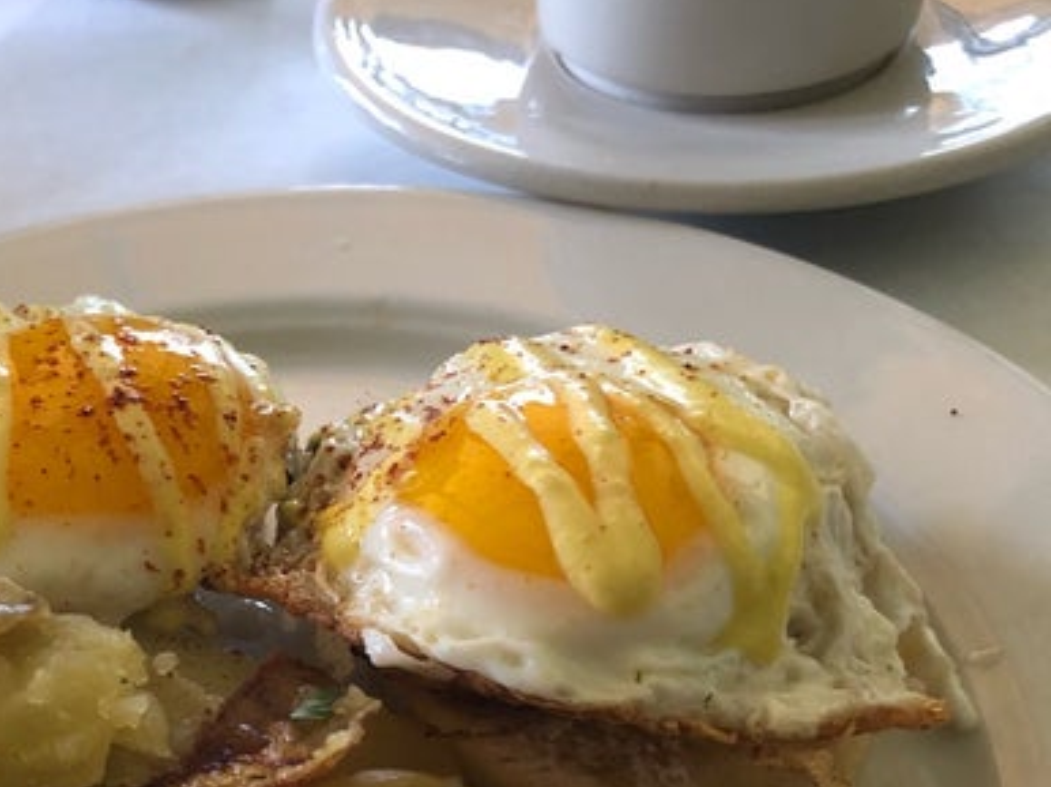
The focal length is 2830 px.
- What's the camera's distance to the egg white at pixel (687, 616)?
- 37.4 cm
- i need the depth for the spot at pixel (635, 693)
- 37.1 cm
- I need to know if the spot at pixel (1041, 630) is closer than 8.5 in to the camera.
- no
